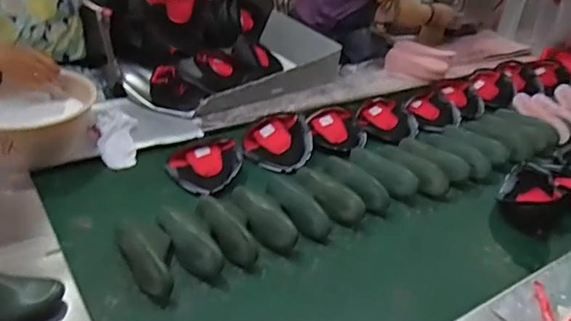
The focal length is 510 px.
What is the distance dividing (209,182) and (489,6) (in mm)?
2005

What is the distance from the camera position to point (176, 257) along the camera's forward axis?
995 millimetres

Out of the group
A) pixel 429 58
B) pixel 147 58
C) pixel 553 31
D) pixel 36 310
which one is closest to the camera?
pixel 36 310

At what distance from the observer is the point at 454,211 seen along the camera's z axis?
123.6 cm

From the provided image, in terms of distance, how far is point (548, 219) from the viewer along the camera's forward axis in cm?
119.0

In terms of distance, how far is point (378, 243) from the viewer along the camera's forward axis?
3.709ft

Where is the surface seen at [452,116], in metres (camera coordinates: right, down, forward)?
(0.537, -0.142, 1.646)

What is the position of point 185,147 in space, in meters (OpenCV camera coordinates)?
(-0.255, -0.034, 1.306)

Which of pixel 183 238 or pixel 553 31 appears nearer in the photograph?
pixel 183 238

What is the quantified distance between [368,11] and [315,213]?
1079 millimetres

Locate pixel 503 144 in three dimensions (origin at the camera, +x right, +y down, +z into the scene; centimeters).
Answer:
(62.2, -4.5, 146.1)

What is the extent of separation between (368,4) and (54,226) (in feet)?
4.415

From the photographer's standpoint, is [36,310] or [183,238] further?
[183,238]

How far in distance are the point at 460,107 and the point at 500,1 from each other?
111.7 cm

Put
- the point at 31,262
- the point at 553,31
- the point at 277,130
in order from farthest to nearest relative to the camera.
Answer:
the point at 553,31
the point at 277,130
the point at 31,262

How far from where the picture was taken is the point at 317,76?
5.662ft

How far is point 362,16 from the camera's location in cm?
191.4

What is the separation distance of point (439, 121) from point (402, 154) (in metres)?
0.270

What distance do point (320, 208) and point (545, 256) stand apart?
20.43 inches

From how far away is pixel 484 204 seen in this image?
1.255 meters

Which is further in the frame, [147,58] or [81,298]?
[147,58]

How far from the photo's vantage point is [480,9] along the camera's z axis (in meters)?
2.625

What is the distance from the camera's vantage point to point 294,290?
3.145 ft
